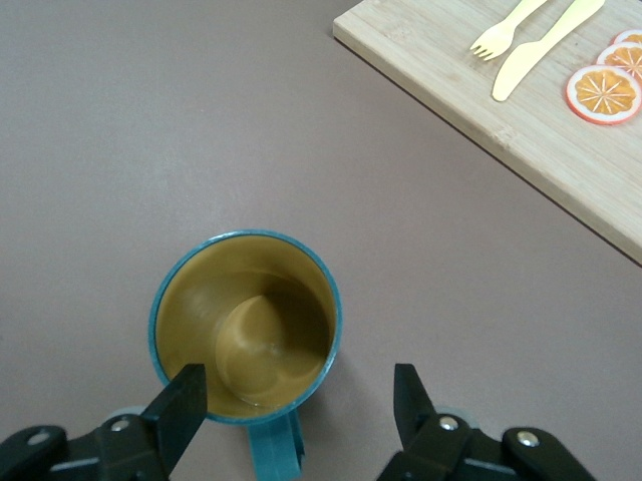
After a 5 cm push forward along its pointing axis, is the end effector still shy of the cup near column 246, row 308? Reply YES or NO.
YES
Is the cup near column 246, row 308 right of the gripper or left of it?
left
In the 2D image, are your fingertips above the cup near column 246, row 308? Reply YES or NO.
NO
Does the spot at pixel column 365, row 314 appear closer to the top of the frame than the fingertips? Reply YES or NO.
YES
